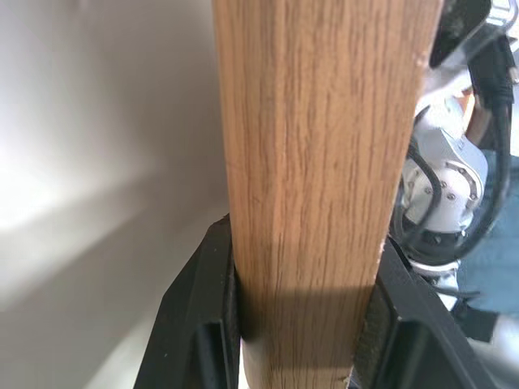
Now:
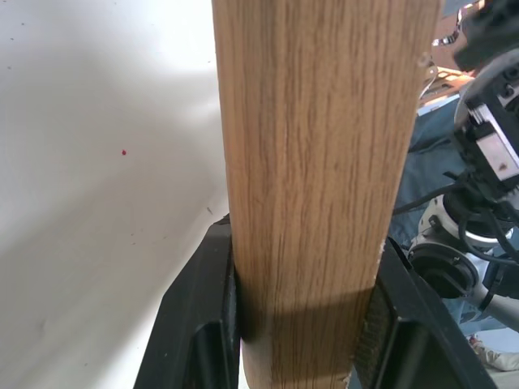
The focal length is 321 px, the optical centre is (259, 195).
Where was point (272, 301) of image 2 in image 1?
moved
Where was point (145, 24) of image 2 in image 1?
out of view
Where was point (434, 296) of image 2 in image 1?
on the gripper
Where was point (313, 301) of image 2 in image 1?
moved
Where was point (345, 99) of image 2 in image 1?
moved
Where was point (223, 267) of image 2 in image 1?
on the gripper
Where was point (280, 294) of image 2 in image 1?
moved
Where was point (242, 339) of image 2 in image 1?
on the gripper
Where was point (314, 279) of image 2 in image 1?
moved
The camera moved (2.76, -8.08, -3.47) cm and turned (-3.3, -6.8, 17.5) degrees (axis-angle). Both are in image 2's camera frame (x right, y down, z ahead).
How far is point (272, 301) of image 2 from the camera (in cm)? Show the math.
In image 1: it moved, so can't triangulate
Depth by eye: about 6.2 cm
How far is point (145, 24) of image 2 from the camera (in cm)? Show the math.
In image 1: out of view, so can't triangulate
Depth by eye: about 17.2 cm
